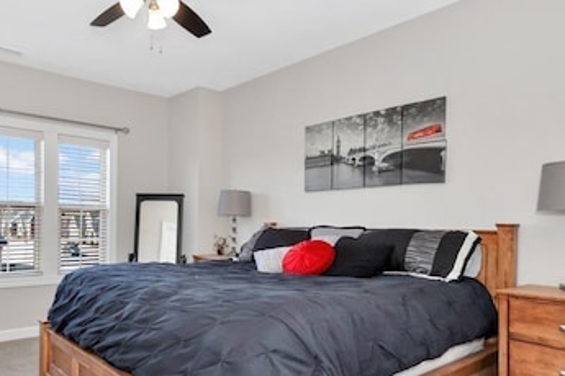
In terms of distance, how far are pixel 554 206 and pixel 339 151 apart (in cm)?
180

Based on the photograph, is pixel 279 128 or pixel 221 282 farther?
pixel 279 128

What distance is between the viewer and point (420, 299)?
240cm

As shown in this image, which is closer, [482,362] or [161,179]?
[482,362]

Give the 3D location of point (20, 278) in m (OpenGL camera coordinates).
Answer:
(-2.56, -0.88, -4.10)

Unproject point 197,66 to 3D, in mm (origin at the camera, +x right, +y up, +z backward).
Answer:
(-849, 1167, -4498)

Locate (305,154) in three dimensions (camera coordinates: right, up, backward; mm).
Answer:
(181, 292, -4337)

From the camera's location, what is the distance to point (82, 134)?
183 inches

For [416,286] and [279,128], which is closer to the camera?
[416,286]

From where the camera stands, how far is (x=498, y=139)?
321 centimetres

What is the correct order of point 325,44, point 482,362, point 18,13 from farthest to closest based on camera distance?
1. point 325,44
2. point 18,13
3. point 482,362

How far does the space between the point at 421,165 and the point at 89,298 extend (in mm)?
2473

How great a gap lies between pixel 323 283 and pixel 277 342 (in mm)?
1079

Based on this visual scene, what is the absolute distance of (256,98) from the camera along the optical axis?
4.89 m

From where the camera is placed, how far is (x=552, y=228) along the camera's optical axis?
9.65 ft

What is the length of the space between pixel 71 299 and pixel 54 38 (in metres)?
2.31

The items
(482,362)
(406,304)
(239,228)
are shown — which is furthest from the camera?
(239,228)

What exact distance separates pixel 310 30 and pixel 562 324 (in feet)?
8.66

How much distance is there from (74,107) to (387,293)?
12.4 feet

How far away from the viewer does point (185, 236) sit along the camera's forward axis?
5.08 meters

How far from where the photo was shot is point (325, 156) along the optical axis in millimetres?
4160

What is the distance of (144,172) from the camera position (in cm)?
519

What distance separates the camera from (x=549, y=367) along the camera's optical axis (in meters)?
2.38
